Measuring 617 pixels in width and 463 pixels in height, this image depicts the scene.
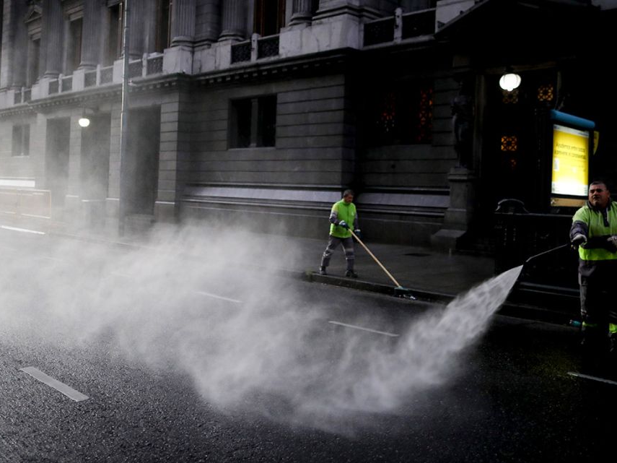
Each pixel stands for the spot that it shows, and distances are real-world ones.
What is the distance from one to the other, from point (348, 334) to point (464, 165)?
11286 mm

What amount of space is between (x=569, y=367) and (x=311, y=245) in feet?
42.6

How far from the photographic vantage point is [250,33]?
25200 millimetres

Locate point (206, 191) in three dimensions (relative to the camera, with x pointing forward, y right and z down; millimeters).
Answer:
(25875, -4151, -1641)

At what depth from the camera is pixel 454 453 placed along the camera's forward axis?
402 centimetres

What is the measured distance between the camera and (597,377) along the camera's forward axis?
5.85 meters

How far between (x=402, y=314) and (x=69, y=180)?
28635mm

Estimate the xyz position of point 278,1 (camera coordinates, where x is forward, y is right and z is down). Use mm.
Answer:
(24762, -1175, -8994)

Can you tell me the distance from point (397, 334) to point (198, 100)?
20.7m

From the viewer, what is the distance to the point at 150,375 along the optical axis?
5683 mm

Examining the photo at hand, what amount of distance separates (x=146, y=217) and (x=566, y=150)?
20.6 metres

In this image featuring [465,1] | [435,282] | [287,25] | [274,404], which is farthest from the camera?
[287,25]

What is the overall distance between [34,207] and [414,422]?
2552cm

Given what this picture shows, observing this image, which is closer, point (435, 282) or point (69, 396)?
point (69, 396)

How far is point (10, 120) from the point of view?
134ft

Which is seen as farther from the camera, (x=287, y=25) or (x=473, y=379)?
(x=287, y=25)

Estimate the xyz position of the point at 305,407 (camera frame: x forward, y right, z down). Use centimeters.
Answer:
(481, -2, 134)

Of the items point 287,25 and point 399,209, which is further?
point 287,25

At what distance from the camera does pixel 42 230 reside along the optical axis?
24.5 meters

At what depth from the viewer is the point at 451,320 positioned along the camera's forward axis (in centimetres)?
885

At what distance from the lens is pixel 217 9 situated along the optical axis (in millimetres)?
26138

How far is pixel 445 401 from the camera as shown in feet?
16.7

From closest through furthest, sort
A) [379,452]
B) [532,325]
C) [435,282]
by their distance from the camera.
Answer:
[379,452], [532,325], [435,282]
